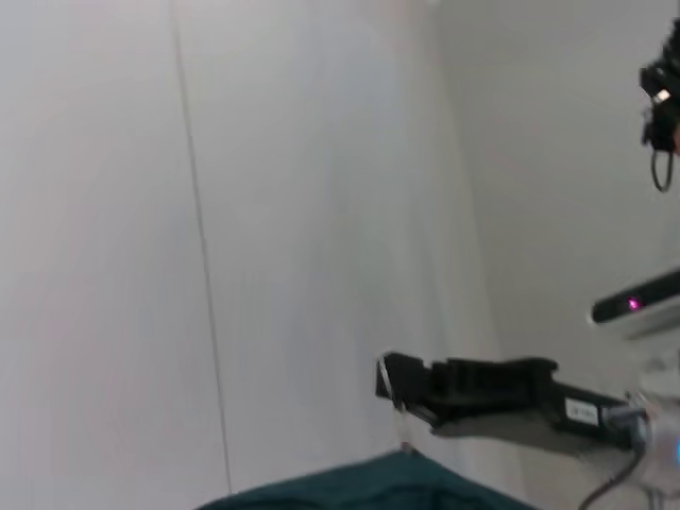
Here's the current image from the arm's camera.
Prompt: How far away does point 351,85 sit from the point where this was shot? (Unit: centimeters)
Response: About 115.9 cm

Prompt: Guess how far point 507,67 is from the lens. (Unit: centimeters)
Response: About 171.2 cm

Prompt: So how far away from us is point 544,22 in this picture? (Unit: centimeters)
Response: About 168.5 cm

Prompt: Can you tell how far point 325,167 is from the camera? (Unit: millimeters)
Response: About 996 mm

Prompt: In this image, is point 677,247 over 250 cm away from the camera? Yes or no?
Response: No

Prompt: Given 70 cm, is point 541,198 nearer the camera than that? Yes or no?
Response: No

